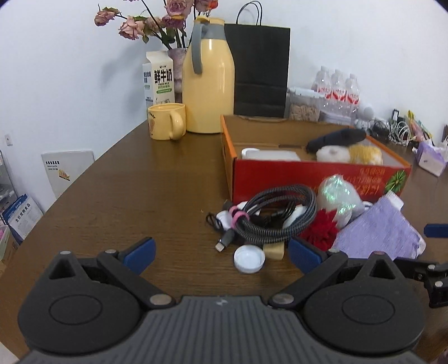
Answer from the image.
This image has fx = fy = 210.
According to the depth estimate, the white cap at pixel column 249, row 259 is 0.19 m from the camera.
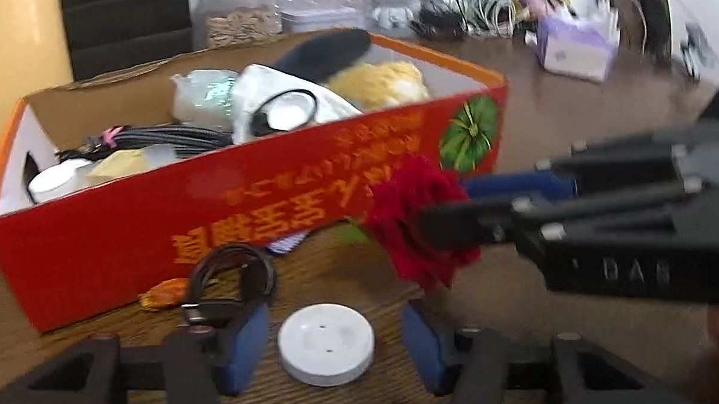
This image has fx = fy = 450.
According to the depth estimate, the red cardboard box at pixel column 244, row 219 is 0.22 m from the camera.
